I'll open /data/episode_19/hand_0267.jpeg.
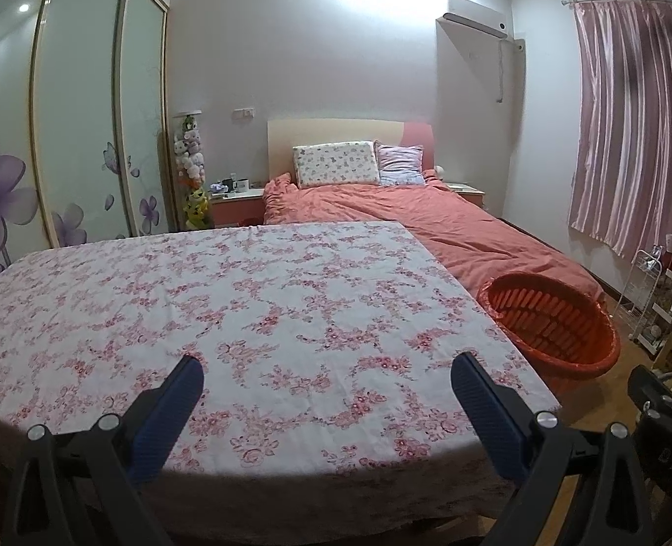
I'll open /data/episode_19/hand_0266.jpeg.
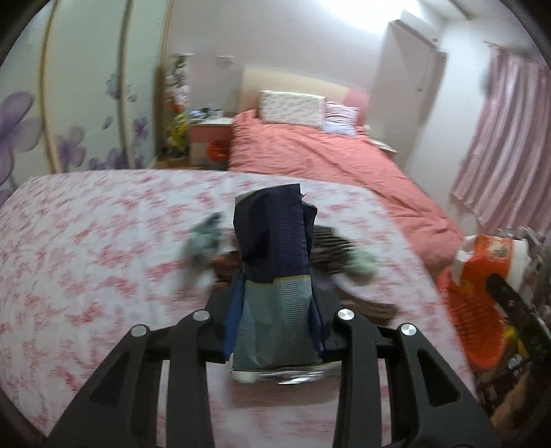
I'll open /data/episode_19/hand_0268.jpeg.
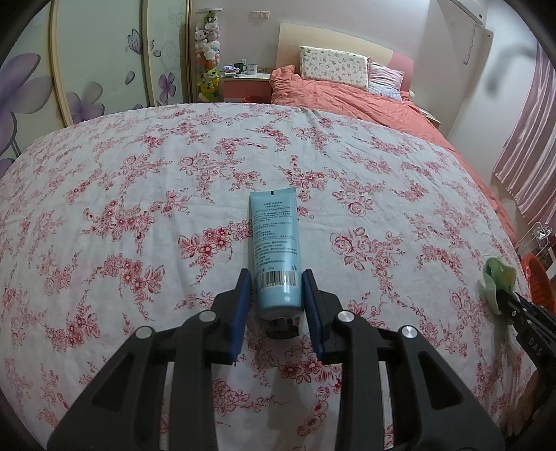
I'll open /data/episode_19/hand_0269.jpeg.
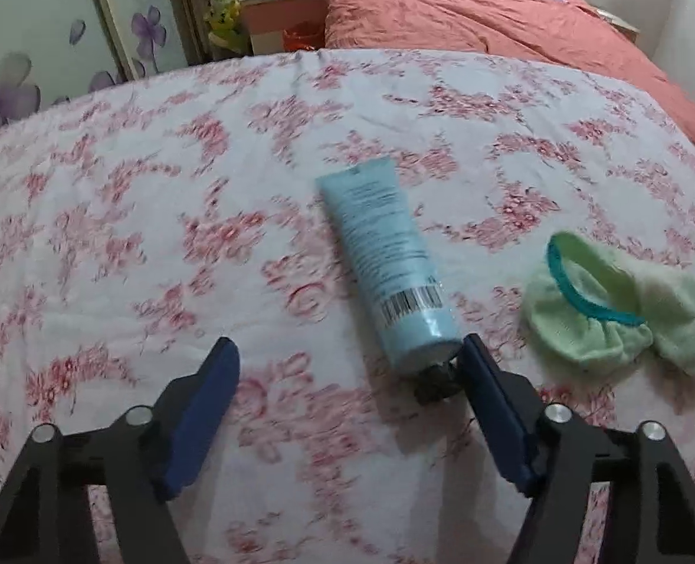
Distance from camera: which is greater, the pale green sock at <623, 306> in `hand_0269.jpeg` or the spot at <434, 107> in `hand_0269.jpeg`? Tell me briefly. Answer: That would be the spot at <434, 107> in `hand_0269.jpeg`.
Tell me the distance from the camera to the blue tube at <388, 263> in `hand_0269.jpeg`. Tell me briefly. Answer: It's roughly 12.9 cm from the lens.
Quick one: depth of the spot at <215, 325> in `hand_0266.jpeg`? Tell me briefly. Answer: About 7.4 cm from the camera.
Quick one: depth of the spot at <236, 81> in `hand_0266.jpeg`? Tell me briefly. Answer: I'd say 181.6 cm.
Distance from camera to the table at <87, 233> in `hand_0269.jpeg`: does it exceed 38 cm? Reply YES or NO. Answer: NO
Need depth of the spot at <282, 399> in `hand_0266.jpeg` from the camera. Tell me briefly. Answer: Depth: 15.7 cm.
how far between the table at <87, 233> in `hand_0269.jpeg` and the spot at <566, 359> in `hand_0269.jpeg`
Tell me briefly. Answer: Around 24.0 cm.
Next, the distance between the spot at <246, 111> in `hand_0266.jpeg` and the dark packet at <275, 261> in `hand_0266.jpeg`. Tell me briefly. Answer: ~209.6 cm
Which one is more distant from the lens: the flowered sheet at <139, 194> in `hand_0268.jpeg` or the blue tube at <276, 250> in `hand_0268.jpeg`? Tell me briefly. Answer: The flowered sheet sits farther back.
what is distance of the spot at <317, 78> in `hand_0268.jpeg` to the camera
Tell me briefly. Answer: Depth: 151.2 cm.
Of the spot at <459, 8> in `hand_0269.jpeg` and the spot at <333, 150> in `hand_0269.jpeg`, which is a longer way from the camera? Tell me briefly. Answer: The spot at <459, 8> in `hand_0269.jpeg` is further.
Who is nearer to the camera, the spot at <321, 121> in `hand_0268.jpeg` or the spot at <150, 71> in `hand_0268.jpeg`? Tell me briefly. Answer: Going with the spot at <321, 121> in `hand_0268.jpeg`.
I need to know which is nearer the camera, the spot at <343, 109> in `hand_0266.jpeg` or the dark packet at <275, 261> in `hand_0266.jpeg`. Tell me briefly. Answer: That's the dark packet at <275, 261> in `hand_0266.jpeg`.
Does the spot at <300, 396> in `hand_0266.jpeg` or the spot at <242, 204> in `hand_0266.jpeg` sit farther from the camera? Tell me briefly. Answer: It's the spot at <300, 396> in `hand_0266.jpeg`.
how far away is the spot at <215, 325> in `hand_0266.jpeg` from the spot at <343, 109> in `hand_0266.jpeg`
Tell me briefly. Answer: Somewhere around 248.5 cm.
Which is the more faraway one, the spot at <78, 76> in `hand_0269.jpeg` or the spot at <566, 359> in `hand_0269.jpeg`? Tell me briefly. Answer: I'd go with the spot at <78, 76> in `hand_0269.jpeg`.
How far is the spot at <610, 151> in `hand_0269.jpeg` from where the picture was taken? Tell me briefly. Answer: Around 18.4 cm.
